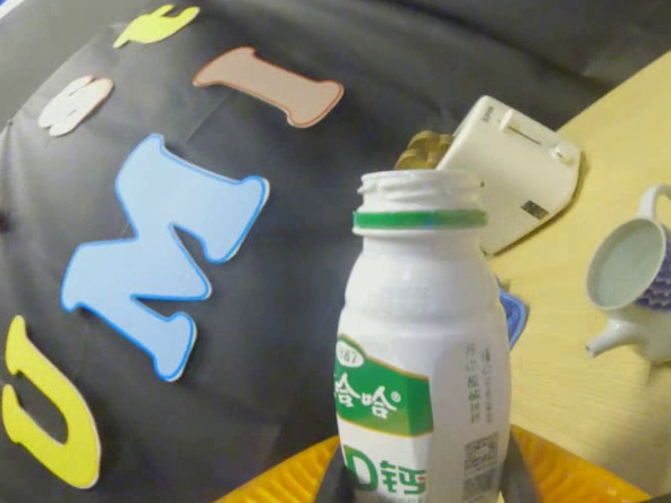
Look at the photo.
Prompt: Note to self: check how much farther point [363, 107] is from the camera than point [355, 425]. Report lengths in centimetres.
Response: 51.0cm

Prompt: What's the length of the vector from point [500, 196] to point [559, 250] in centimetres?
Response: 12.9cm

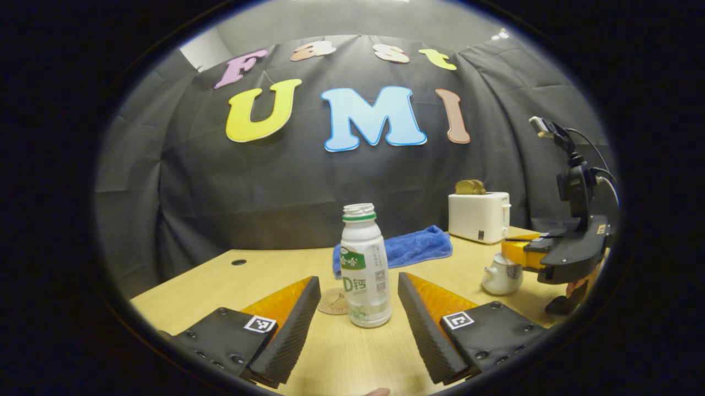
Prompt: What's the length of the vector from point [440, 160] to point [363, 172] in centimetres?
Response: 31.1cm

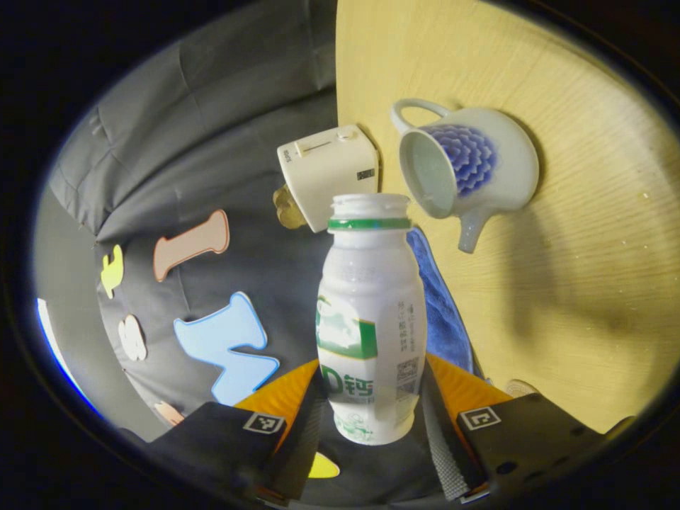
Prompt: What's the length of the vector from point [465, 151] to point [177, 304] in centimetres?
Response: 73.7cm

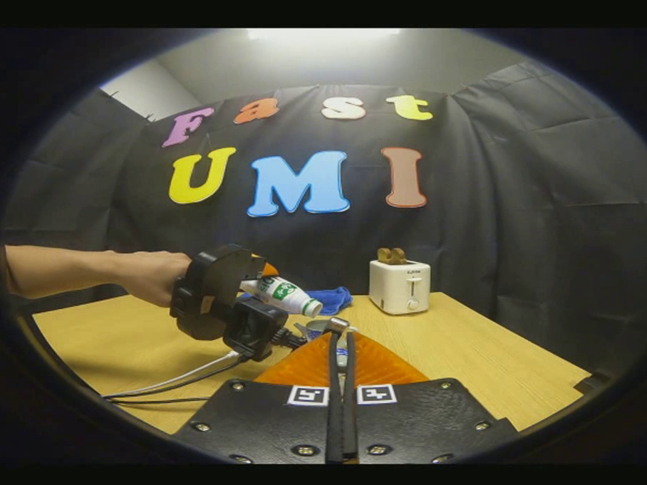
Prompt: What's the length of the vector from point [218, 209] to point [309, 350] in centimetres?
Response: 83.4cm

